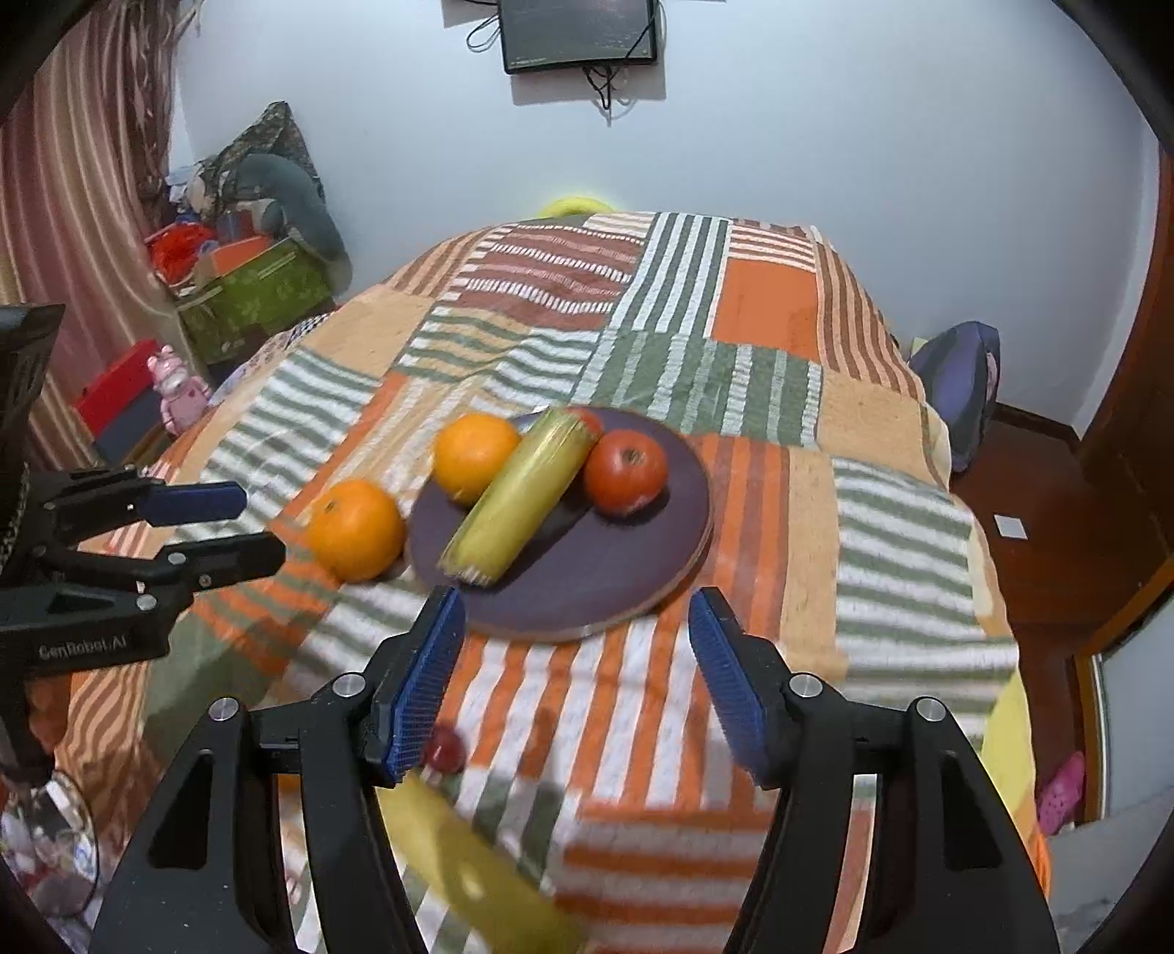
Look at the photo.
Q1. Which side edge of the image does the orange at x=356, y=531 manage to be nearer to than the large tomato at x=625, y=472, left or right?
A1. left

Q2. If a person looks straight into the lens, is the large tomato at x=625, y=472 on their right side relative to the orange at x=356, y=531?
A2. no

